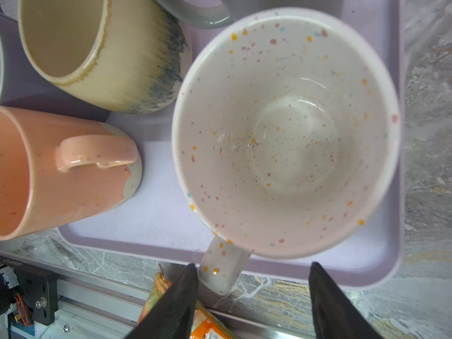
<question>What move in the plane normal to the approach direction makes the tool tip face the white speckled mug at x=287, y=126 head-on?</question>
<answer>2.9 cm right, then 4.6 cm up</answer>
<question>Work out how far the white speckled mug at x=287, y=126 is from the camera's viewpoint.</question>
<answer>14.7 cm</answer>
